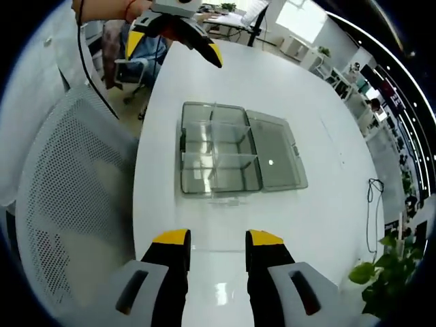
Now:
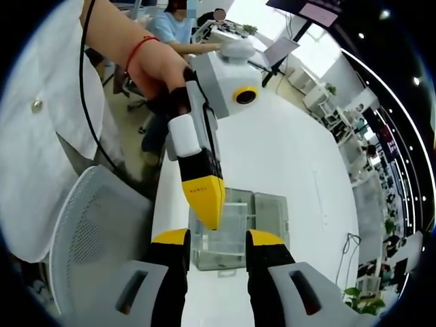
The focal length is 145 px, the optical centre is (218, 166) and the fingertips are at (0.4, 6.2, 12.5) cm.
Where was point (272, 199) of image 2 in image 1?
[270, 121]
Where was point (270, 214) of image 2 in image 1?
[272, 139]
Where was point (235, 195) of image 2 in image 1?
[222, 110]
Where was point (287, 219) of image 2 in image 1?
[294, 142]
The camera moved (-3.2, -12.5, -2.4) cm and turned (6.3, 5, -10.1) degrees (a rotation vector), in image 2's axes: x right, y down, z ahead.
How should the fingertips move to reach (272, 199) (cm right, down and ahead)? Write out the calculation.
Same point in image 1: (270, 121)
Lens distortion: too large to triangulate
Estimated depth ≈ 33.1 cm
Right of the camera ≈ 13.2 cm
Down from the camera ≈ 8.1 cm
From the fingertips = (right, down, depth) - fingertips = (13.2, 8.1, 33.1) - (0.4, 6.2, 12.5) = (12.8, 1.9, 20.6) cm
Between the fingers? no
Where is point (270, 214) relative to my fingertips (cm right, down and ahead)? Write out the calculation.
Same point in image 1: (272, 139)
Lens distortion: too large to triangulate
Estimated depth ≈ 31.3 cm
Right of the camera ≈ 12.4 cm
Down from the camera ≈ 11.4 cm
From the fingertips = (right, down, depth) - fingertips = (12.4, 11.4, 31.3) - (0.4, 6.2, 12.5) = (12.0, 5.2, 18.8) cm
Between the fingers? no
